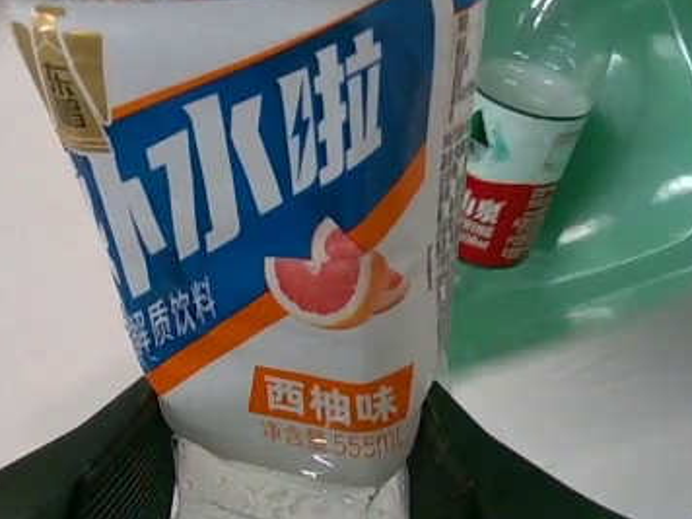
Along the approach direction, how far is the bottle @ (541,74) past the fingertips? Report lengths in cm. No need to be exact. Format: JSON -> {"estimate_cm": 22}
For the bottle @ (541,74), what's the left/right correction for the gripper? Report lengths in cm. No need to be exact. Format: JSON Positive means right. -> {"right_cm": 10}
